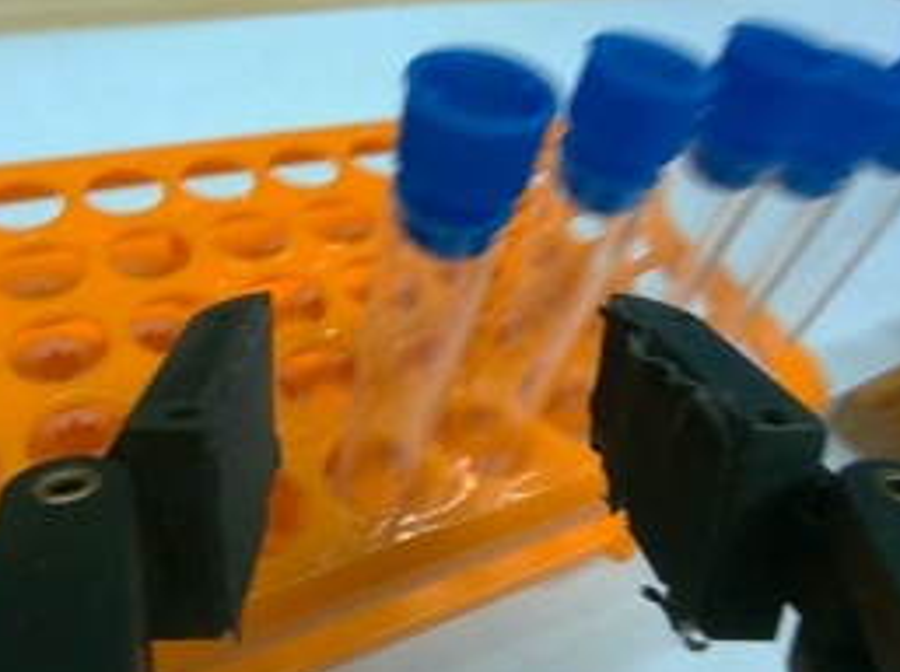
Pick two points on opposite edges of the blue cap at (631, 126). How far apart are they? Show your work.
Physical span ≈ 2.1 cm
Edge pixels: (604, 210), (659, 44)
Span in the image = sqrt((659 - 604)^2 + (210 - 44)^2) = 175 px
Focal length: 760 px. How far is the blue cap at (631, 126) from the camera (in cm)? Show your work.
Distance = focal length * physical span / span in the image = 760 * 2.1 / 175 = 9.1 cm
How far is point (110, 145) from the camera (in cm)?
27.3
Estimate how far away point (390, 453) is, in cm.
12.6
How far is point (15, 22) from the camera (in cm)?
36.2
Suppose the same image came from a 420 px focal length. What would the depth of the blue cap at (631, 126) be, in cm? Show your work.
Distance = focal length * physical span / span in the image = 420 * 2.1 / 175 = 5.0 cm
